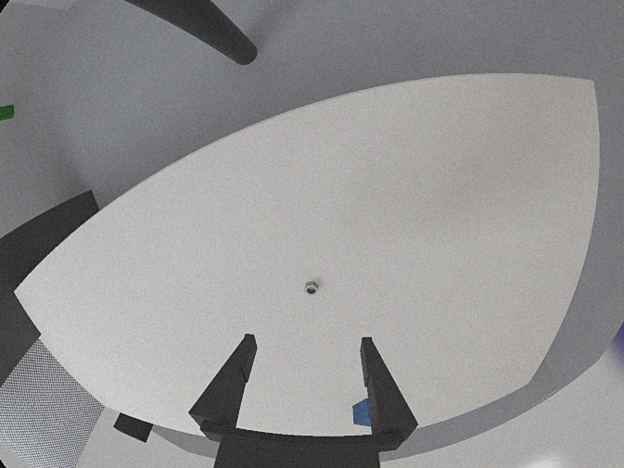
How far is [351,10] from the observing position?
576 millimetres

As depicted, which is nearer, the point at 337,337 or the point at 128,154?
the point at 337,337

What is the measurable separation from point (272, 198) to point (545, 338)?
0.564 metres

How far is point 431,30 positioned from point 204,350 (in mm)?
1115

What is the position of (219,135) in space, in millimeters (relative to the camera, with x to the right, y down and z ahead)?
(-340, -359, 793)

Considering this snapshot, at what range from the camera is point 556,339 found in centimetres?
126.8

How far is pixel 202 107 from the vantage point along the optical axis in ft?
2.455

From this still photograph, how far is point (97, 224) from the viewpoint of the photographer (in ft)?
0.751

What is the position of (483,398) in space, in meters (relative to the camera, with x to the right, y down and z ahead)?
(0.407, 0.395, 0.379)

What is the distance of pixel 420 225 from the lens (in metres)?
0.210

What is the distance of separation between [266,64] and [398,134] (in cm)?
74.5

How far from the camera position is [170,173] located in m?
0.200

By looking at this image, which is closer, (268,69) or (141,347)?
(141,347)

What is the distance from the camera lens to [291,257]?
23.1cm

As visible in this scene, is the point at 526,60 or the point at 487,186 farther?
the point at 526,60

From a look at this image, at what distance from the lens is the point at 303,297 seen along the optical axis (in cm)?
25.1

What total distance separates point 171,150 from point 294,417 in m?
0.977
